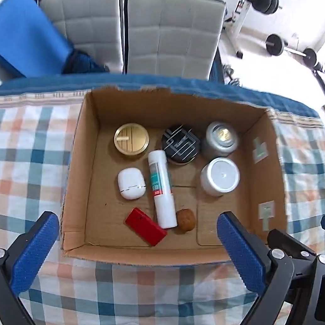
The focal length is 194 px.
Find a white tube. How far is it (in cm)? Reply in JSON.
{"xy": [161, 184], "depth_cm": 32.0}
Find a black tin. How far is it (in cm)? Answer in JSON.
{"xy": [180, 144], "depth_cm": 35.1}
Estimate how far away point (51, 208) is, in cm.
32.6
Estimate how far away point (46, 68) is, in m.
0.653
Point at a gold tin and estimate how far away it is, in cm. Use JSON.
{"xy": [131, 140], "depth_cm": 34.5}
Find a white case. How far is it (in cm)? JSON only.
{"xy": [131, 184], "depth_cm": 32.2}
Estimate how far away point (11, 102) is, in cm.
40.8
